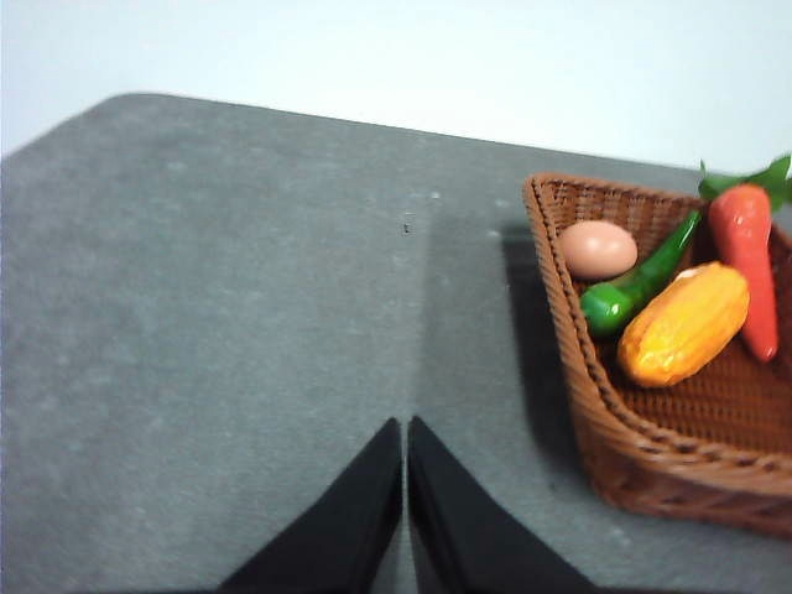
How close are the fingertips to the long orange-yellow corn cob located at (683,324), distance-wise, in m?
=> I estimate 0.240 m.
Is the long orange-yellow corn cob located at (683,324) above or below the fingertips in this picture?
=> In the picture, the long orange-yellow corn cob located at (683,324) is above the fingertips.
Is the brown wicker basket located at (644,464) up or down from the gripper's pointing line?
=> For pointing at the brown wicker basket located at (644,464), the required vertical shift in gripper coordinates is down.
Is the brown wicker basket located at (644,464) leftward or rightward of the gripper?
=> Right, I think.
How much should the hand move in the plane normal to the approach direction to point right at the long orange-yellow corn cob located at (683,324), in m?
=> To center the long orange-yellow corn cob located at (683,324) on the tool axis, the gripper moves 0.151 m right and 0.051 m down.
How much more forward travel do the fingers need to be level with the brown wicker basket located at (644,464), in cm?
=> The brown wicker basket located at (644,464) is 7.2 cm ahead.
